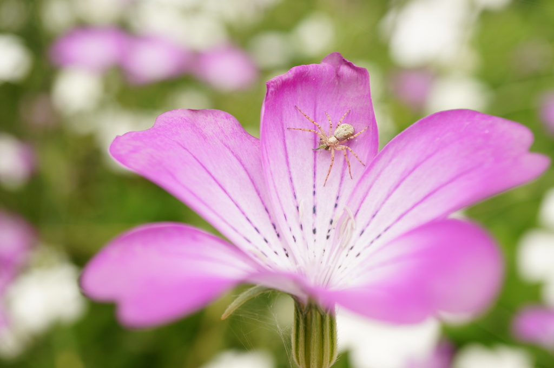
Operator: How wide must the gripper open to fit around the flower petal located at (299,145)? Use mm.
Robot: 11 millimetres
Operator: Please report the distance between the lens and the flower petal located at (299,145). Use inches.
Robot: 3.1 inches
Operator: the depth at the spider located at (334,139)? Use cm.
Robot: 7.5 centimetres
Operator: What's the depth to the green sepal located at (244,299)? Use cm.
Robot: 7.0 centimetres
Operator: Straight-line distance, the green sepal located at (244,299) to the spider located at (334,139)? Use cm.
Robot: 1.8 centimetres
